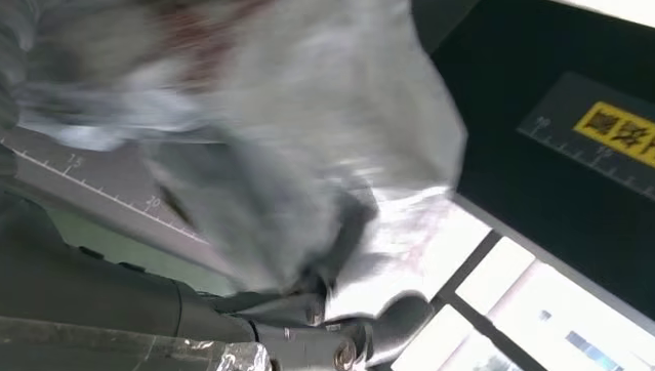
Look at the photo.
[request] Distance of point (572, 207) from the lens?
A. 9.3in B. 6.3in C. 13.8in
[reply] A
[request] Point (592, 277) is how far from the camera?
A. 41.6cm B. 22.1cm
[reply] B
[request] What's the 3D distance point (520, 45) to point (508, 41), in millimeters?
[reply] 8mm
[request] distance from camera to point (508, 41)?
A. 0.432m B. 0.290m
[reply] B
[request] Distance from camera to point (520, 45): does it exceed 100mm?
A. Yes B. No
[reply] A
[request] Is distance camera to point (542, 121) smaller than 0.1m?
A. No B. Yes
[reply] A
